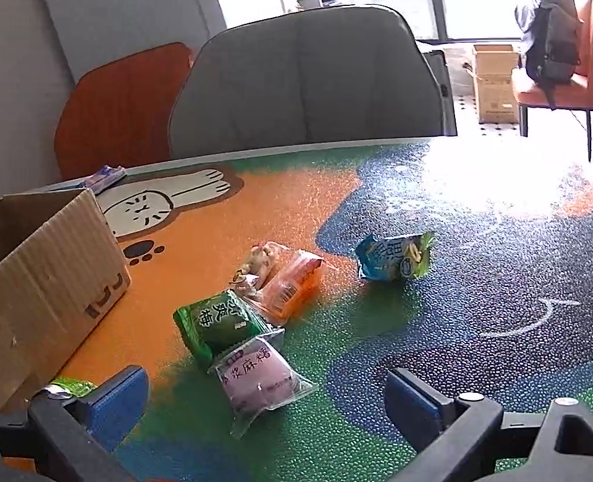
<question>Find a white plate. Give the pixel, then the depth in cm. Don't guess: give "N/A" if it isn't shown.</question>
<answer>N/A</answer>
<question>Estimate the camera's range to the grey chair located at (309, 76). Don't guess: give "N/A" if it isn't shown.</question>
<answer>Close to 73.9 cm.</answer>
